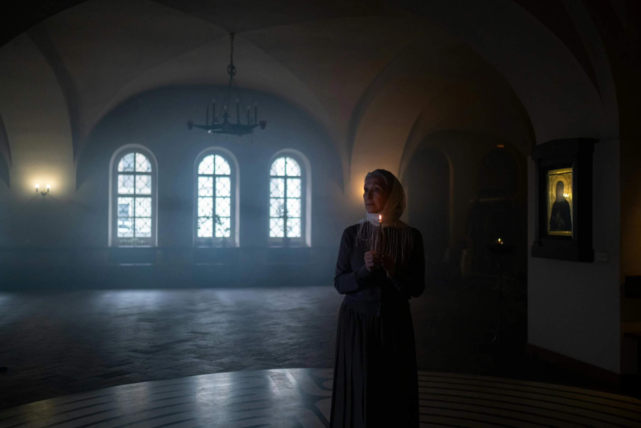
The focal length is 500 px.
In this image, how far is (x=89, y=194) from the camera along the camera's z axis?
1155 cm

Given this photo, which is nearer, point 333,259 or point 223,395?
point 223,395

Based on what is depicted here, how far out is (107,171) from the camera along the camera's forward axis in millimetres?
11680

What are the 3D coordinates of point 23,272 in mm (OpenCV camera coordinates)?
(-6589, 1289, 11117)

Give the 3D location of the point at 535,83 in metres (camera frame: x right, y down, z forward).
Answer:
(2.36, -1.43, 5.50)

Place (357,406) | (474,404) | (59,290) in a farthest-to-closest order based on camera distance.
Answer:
(59,290) → (474,404) → (357,406)

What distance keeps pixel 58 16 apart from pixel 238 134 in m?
3.23

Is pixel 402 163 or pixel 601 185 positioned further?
pixel 402 163

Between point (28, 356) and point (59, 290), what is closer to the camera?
point (28, 356)

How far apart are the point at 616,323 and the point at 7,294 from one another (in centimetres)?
1074

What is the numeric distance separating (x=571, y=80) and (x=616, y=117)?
2.12 ft

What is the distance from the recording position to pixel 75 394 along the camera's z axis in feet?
13.8

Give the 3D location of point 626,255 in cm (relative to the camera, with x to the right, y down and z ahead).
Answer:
(281, 38, 460)

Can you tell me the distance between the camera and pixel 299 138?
41.1 feet

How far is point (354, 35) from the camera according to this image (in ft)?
26.7

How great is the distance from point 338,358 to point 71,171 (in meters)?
10.4

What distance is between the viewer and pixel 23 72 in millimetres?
9070

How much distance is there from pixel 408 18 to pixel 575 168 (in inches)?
145

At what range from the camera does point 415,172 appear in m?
13.3

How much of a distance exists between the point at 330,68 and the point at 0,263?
27.4ft

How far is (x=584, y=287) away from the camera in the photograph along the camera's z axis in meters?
4.95

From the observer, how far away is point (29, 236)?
11211 millimetres

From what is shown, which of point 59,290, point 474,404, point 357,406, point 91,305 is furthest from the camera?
point 59,290
